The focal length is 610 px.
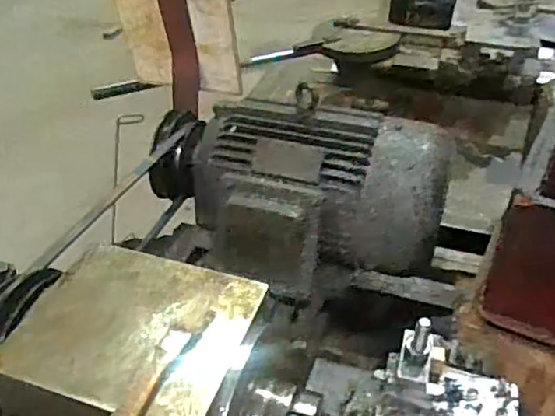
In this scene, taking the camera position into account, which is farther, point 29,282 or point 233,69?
point 233,69

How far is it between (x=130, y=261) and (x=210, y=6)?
514 millimetres

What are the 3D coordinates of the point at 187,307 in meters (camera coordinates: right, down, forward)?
(-0.071, 0.078, 0.476)

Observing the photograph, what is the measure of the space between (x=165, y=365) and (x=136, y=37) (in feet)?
2.281

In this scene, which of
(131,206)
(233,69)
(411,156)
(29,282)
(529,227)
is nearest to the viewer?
(29,282)

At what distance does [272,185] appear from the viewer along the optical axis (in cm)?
70.3

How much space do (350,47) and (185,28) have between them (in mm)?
502

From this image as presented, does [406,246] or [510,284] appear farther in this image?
[406,246]

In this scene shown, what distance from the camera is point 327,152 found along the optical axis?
72.4cm

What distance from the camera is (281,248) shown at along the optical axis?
679 mm

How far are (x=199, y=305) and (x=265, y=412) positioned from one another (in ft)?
0.315

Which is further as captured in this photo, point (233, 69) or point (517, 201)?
point (233, 69)

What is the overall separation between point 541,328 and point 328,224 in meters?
0.260

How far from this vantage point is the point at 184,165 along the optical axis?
32.77 inches

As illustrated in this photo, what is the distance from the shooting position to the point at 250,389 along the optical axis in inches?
18.72

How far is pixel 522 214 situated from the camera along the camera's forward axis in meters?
0.586

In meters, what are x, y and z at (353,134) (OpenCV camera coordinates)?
(0.090, -0.087, 0.745)

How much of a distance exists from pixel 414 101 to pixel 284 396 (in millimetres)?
1174

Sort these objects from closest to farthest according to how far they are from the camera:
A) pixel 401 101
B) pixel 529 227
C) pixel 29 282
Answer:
pixel 29 282, pixel 529 227, pixel 401 101

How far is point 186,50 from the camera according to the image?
981 millimetres

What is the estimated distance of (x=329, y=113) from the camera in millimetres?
752

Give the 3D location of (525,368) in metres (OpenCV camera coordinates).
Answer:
(0.257, 0.168, 0.660)

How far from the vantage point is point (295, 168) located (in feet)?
2.367
